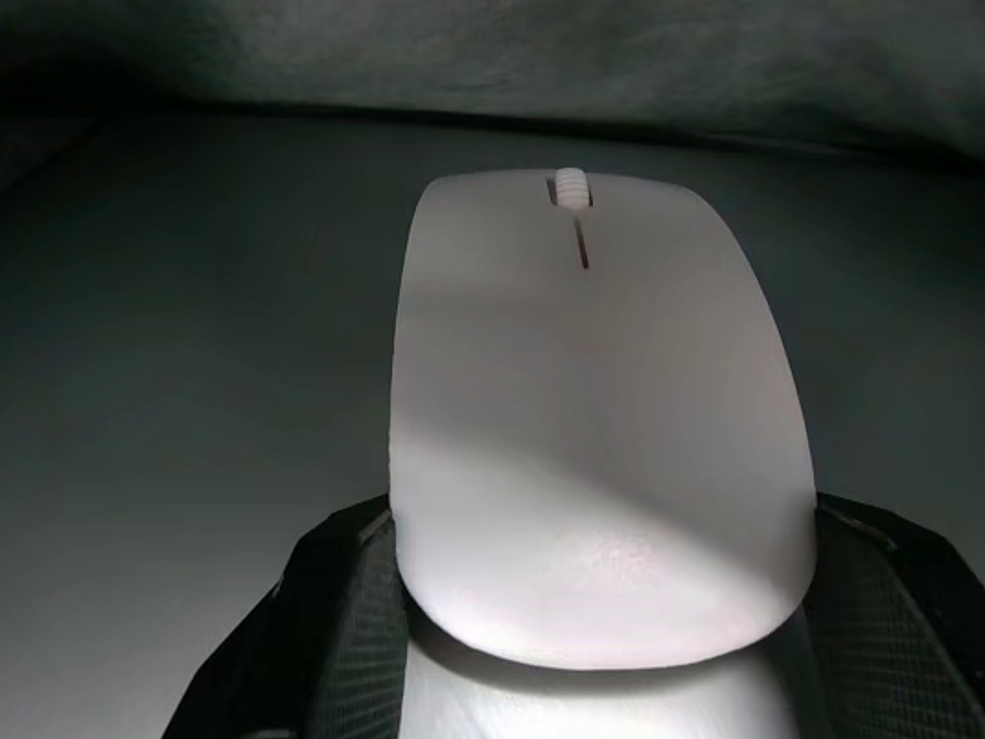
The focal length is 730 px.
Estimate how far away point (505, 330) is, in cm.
10.5
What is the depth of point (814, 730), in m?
0.094
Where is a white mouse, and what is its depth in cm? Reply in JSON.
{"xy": [604, 492], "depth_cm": 9.1}
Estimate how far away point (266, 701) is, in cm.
6.1
